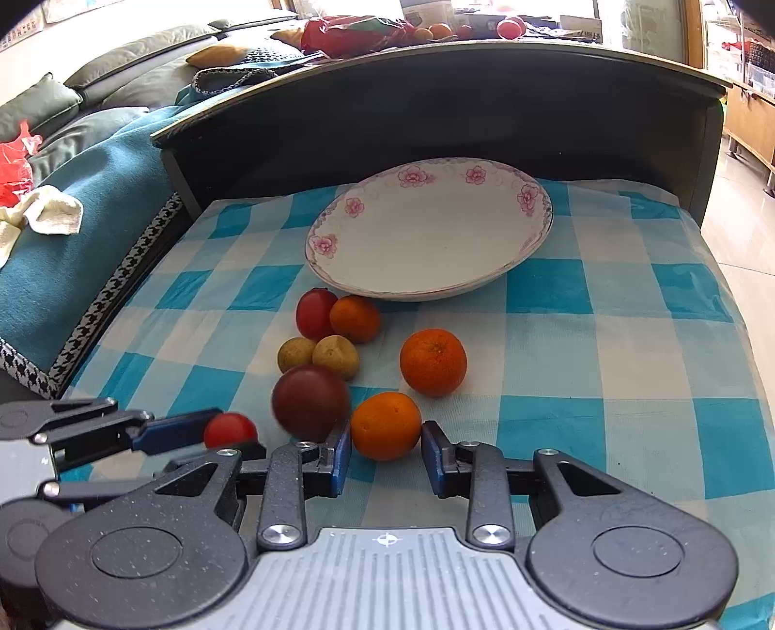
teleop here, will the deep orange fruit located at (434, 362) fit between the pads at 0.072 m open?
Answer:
Yep.
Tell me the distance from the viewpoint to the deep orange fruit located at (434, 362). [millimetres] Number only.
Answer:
174
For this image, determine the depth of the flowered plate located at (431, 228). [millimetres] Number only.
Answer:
277
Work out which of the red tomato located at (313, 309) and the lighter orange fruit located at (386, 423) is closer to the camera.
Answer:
lighter orange fruit
